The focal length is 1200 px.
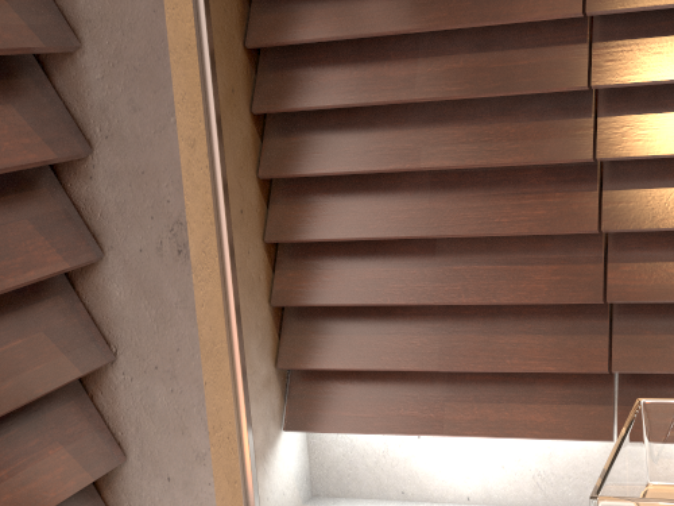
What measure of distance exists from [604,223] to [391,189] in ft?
2.04

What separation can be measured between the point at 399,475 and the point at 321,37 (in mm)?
1344

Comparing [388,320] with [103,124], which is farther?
[388,320]

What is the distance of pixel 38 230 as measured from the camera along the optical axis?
6.77ft

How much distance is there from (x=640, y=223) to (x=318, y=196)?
3.07ft

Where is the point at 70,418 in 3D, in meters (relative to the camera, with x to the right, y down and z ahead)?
(-0.47, 0.29, 2.17)

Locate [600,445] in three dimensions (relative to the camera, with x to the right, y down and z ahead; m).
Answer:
(0.75, 0.54, 3.42)

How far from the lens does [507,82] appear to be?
315cm

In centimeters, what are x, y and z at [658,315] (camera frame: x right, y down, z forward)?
(86, 16, 318)

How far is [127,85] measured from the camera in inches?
82.9

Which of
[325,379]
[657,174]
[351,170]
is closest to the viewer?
[657,174]

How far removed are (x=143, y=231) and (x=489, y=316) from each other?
145cm

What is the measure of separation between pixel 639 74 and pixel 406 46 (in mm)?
664

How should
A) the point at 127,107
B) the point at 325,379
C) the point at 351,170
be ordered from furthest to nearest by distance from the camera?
the point at 325,379, the point at 351,170, the point at 127,107

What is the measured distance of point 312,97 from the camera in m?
3.37

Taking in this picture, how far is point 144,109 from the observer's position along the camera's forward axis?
2101 millimetres

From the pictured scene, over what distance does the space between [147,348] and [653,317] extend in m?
1.55

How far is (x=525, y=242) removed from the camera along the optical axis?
3291 mm

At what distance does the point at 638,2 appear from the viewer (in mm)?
2981

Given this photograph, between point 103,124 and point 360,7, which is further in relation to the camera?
point 360,7

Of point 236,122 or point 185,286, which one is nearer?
point 185,286

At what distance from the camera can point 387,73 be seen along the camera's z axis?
10.9ft

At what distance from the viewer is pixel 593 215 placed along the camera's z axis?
3141 mm
